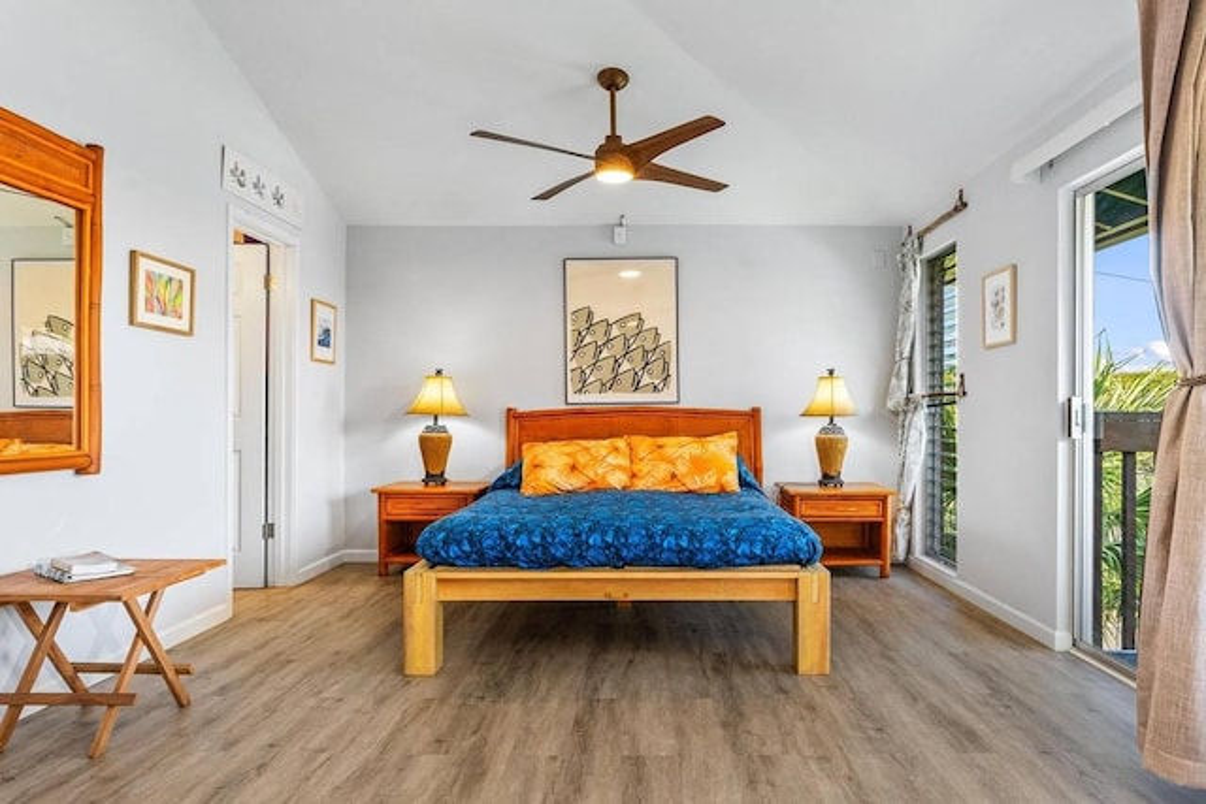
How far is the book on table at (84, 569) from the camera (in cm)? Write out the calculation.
Edges: (35, 573), (126, 562)
Real size ≈ 31.7 cm
Size in pixels = sqrt((126 - 35)^2 + (573 - 562)^2) = 92 px
Focal length ≈ 710 px
Depth = focal length * real size / size in pixels = 710 * 31.7 / 92 = 244.6 cm
